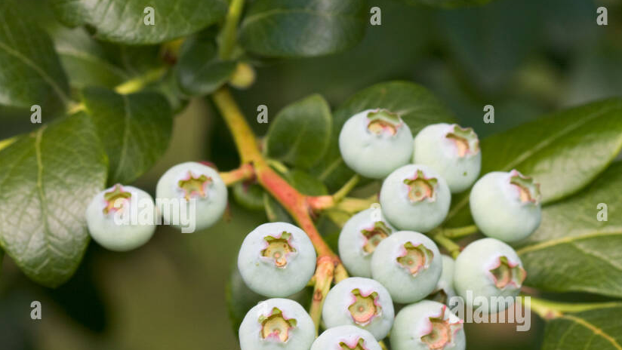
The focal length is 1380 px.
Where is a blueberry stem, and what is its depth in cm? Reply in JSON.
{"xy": [269, 173], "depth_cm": 24.5}
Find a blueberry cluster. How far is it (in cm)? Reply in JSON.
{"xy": [368, 338], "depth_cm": 20.9}
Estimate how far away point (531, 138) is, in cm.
25.9
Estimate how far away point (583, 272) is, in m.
0.256
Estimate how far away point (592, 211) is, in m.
0.262
